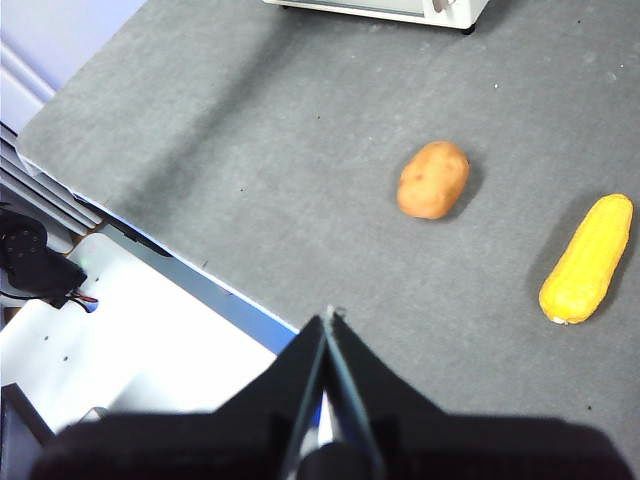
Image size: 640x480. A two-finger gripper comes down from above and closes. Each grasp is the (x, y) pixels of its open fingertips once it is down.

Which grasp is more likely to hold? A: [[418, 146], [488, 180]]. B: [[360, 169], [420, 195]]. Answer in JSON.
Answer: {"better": "A", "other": "finger_hits_object"}

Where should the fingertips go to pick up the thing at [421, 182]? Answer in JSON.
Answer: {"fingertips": [[400, 166], [470, 205]]}

